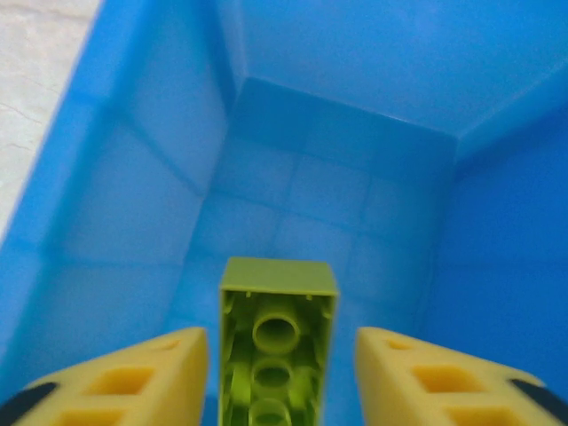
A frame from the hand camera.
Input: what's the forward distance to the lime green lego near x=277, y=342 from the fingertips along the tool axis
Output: Approximately 0.7 centimeters.
